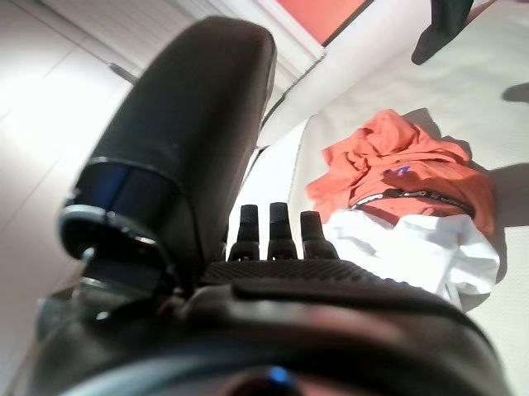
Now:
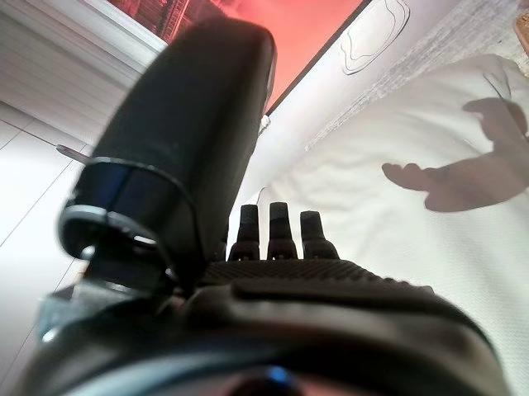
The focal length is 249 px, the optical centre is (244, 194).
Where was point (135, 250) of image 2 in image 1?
on the gripper
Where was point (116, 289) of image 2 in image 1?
moved
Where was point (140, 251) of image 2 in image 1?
on the gripper
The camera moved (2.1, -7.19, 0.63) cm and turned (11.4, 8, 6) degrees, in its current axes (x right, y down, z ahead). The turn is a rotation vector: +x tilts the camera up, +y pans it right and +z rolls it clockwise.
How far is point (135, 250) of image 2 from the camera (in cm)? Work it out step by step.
In image 1: it moves with the camera, so can't triangulate
Estimated depth ≈ 5.6 cm
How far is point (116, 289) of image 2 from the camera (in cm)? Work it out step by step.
In image 1: it moved, so can't triangulate
Estimated depth ≈ 5.1 cm
